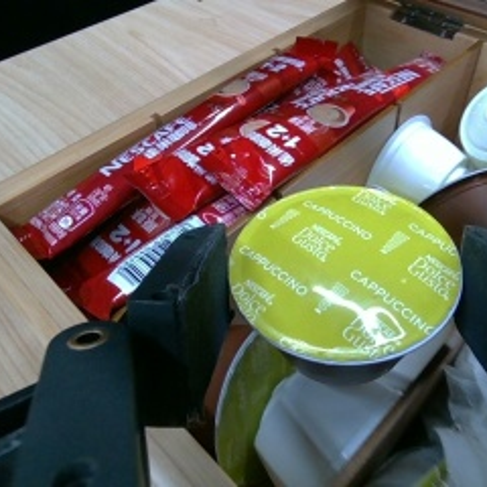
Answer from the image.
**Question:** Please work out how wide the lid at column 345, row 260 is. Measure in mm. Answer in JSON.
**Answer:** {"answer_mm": 45}

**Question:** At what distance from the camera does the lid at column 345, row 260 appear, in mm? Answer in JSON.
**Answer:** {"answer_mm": 87}

